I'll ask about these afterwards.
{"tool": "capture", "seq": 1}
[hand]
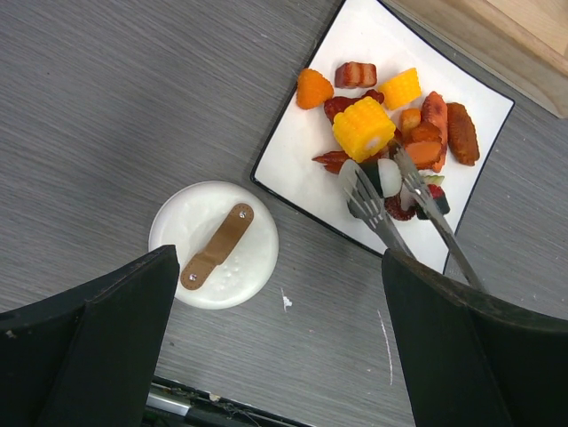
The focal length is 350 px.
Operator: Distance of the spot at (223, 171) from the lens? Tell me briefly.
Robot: Roughly 30.8 centimeters.
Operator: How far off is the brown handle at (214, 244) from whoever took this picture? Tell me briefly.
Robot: About 26.4 centimeters.
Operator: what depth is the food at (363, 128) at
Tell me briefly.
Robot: Roughly 27.9 centimeters from the viewpoint.
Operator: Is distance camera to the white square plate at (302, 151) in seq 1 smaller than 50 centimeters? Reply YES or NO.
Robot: YES
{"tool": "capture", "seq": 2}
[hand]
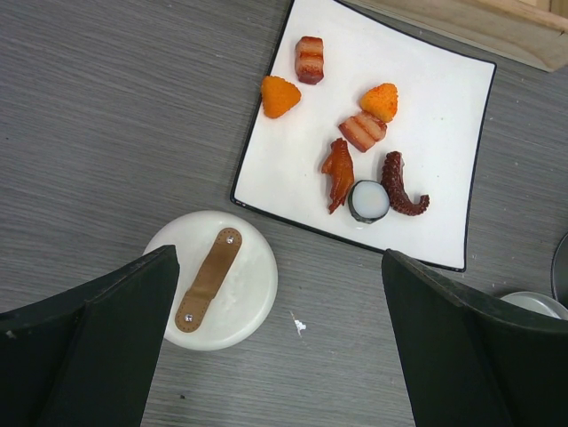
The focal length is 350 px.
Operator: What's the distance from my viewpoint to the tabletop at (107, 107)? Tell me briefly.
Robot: Roughly 28.5 centimeters from the viewpoint.
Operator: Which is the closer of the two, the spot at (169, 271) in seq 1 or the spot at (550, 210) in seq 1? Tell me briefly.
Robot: Closer: the spot at (169, 271) in seq 1
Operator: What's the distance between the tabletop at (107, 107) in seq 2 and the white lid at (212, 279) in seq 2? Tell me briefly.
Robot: Just about 17.0 centimeters.
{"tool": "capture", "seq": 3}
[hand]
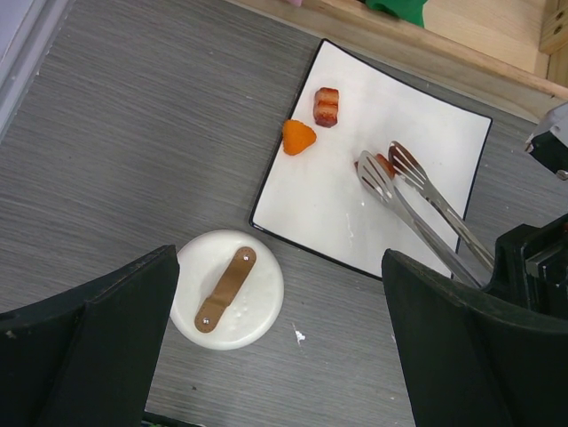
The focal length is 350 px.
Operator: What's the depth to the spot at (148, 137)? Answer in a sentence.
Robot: The spot at (148, 137) sits about 33.8 centimeters away.
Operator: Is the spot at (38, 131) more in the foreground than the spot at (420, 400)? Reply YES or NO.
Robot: NO
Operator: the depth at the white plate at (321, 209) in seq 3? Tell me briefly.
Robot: Roughly 34.5 centimeters from the viewpoint.
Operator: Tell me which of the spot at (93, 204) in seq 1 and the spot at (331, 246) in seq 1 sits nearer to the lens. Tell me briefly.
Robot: The spot at (93, 204) in seq 1, it seems.
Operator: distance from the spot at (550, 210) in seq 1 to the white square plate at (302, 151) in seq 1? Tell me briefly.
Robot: Roughly 32.1 centimeters.
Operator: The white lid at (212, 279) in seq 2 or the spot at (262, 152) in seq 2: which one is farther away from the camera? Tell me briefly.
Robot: Probably the spot at (262, 152) in seq 2.
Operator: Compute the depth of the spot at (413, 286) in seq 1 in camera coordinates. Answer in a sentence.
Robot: It's 11.4 centimeters away.
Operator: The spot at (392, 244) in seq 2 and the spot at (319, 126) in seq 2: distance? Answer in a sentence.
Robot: It's about 12.3 centimeters.
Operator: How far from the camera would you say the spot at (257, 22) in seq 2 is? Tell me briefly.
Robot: Close to 32.2 centimeters.
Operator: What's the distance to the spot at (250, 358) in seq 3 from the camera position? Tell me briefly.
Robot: Somewhere near 32.5 centimeters.
